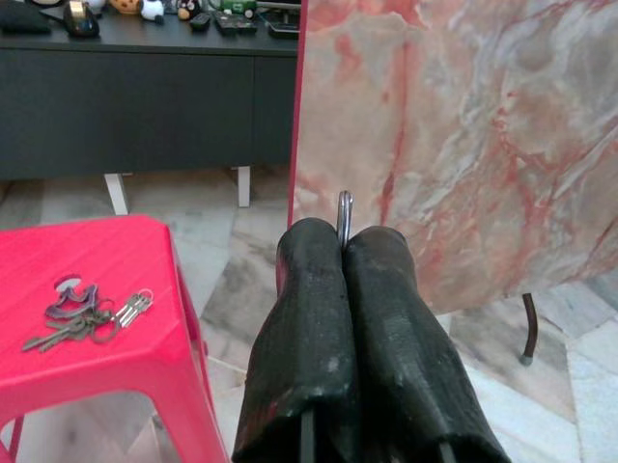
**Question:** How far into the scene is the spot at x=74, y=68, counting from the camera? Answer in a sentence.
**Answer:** The camera sees the spot at x=74, y=68 at a depth of 909 millimeters.

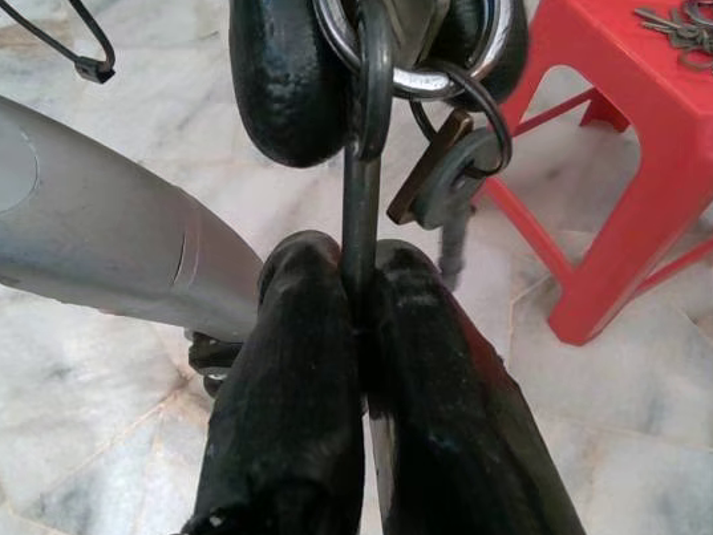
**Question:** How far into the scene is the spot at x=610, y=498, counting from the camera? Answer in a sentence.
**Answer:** The camera sees the spot at x=610, y=498 at a depth of 769 millimeters.

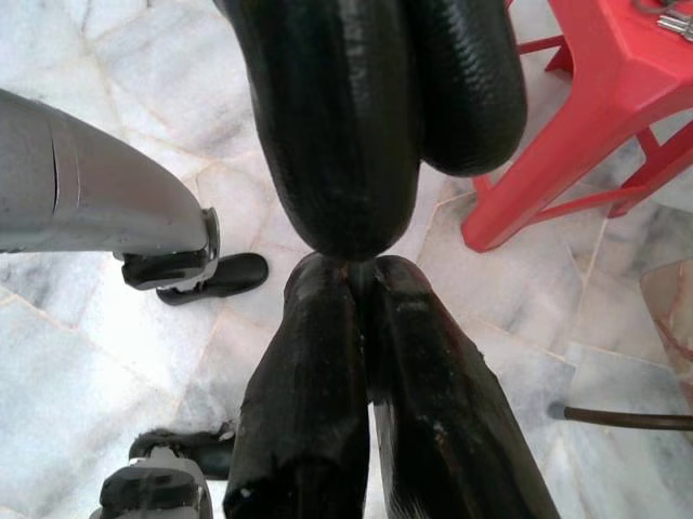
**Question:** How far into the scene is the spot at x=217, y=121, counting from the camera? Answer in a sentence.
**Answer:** The camera sees the spot at x=217, y=121 at a depth of 879 millimeters.

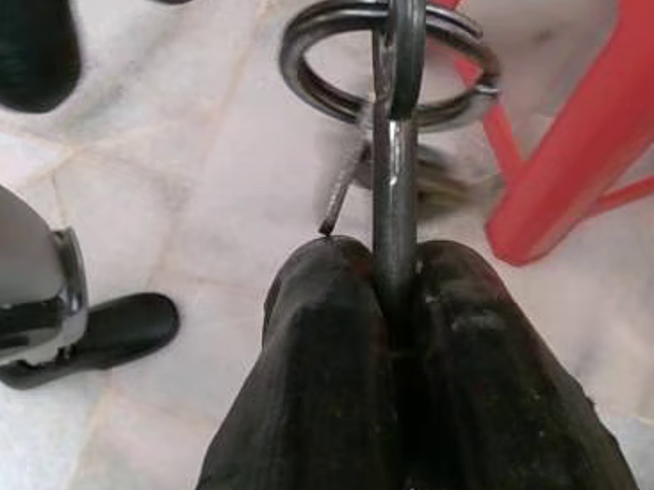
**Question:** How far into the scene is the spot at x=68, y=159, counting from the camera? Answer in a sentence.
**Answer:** The camera sees the spot at x=68, y=159 at a depth of 883 millimeters.

